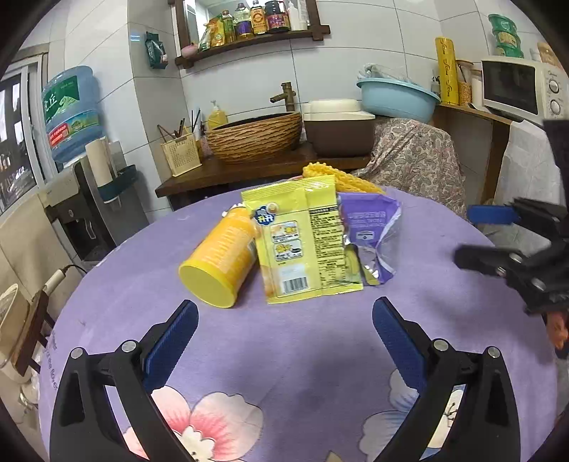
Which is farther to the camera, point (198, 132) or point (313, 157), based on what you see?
point (198, 132)

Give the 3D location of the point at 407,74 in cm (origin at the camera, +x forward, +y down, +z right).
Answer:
(74.9, -84.6, 63.6)

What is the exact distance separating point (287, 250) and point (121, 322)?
0.782ft

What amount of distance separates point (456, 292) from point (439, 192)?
639 millimetres

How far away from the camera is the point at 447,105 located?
2.118ft

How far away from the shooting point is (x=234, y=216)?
26.1 centimetres

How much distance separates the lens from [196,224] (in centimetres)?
37.8

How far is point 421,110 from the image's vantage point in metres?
0.56

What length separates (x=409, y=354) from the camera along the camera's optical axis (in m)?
0.07

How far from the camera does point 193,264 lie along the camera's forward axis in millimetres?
200

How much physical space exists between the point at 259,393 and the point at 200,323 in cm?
10.1

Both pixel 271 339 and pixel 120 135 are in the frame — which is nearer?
pixel 271 339

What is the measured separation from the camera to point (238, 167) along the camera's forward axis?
0.70 m

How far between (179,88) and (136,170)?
19.46 inches

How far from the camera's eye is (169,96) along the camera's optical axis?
75.4 cm

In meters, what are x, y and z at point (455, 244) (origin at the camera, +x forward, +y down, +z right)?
(0.242, 0.009, 0.245)

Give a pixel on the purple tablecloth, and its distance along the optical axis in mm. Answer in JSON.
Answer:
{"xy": [302, 373], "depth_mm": 160}

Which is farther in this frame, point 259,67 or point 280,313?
point 259,67
